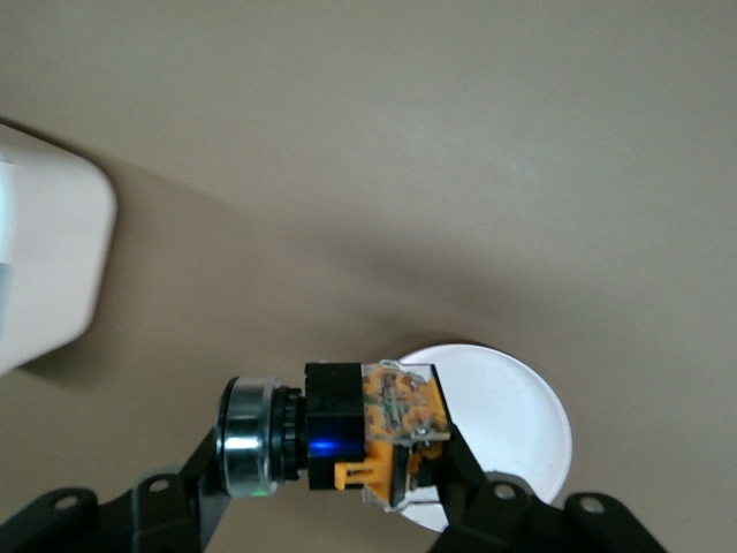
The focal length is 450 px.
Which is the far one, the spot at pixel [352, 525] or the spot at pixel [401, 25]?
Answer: spot at pixel [352, 525]
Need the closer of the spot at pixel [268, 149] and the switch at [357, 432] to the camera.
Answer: switch at [357, 432]
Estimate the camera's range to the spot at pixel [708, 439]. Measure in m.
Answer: 0.38
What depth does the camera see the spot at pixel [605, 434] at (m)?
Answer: 0.39
